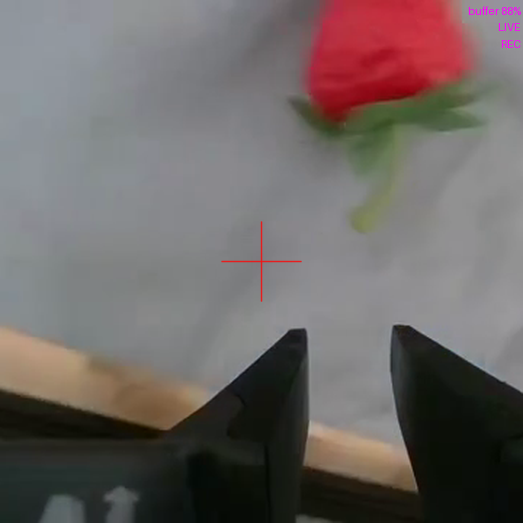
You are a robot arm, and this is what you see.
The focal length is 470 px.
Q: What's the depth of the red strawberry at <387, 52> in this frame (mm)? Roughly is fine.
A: 92 millimeters
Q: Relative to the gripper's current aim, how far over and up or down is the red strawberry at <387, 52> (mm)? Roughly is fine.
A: 6 millimeters right and 63 millimeters up
